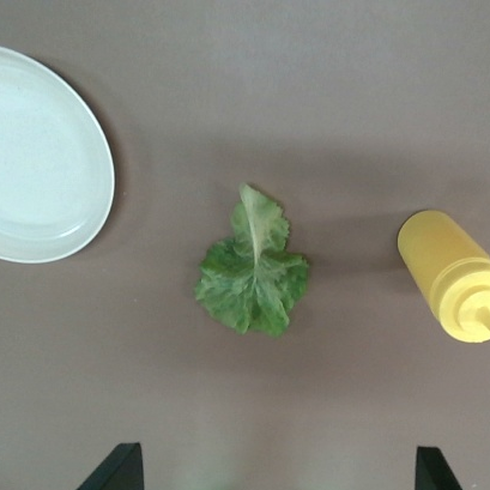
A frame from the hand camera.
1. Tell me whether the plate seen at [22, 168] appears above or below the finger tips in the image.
In the image, the plate seen at [22, 168] is above the finger tips.
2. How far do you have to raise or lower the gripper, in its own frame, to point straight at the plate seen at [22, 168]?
Shift 144 mm up.
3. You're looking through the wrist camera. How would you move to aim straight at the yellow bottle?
Slide 123 mm right and 42 mm up.
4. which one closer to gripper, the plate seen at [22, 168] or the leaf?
My pick is the leaf.
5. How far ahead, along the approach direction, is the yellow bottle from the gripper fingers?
183 mm ahead.
